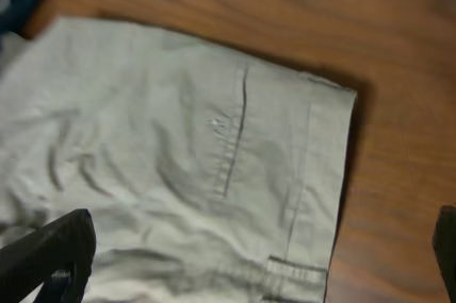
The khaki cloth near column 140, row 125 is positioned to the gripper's left.
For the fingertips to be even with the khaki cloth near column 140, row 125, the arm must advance 26 cm.
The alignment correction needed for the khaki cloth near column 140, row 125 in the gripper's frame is 13 cm left and 10 cm down.
